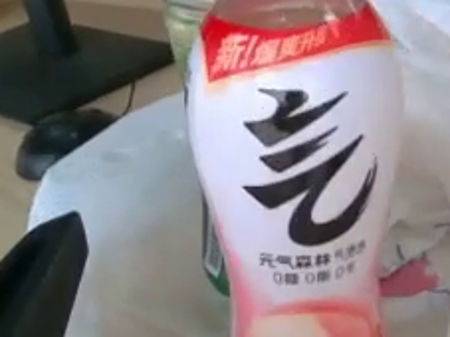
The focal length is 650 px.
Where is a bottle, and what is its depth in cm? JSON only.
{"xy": [292, 90], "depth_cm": 15.8}
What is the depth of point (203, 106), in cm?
16.9
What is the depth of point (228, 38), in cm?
16.0
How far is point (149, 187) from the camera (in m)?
0.31
